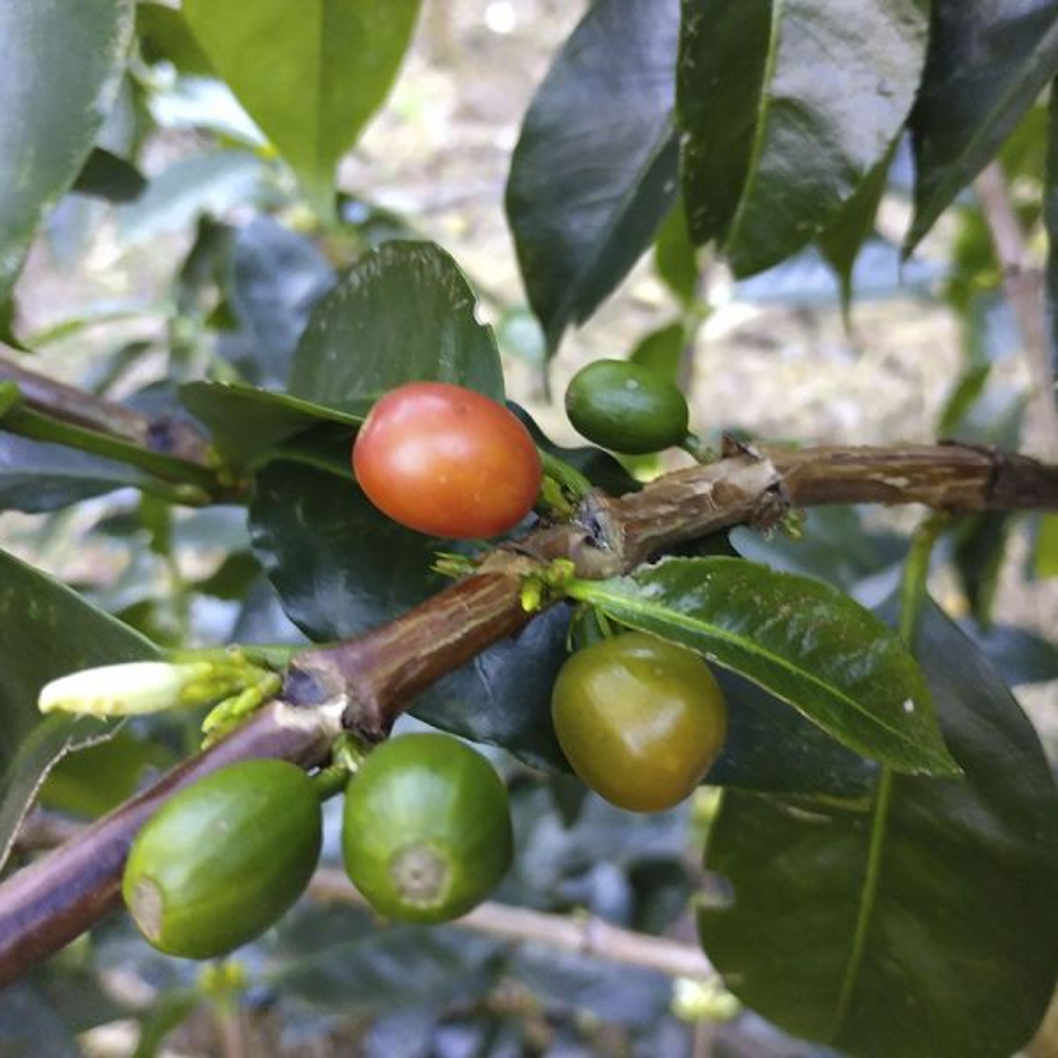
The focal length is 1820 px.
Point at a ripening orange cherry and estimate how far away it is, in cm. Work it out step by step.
Location: (447, 461)
Edges: (358, 432), (538, 492)
Size in the image = √((538 - 358)² + (492 - 432)²) = 190 px
Physical size ≈ 1.4 cm
Depth = focal length × physical size / size in the image = 1820 × 1.4 / 190 = 13.4 cm
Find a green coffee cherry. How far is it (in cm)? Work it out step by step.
Location: (224, 859)
Edges: (143, 935), (307, 778)
Size in the image = √((307 - 143)² + (935 - 778)²) = 227 px
Physical size ≈ 1.5 cm
Depth = focal length × physical size / size in the image = 1820 × 1.5 / 227 = 12.0 cm
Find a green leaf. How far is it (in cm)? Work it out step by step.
Location: (790, 649)
Edges: (579, 582), (956, 769)
Size in the image = √((956 - 579)² + (769 - 582)²) = 421 px
Physical size ≈ 3.1 cm
Depth = focal length × physical size / size in the image = 1820 × 3.1 / 421 = 13.4 cm
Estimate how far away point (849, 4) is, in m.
0.156
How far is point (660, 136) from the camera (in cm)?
19.3
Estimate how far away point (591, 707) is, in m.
0.134
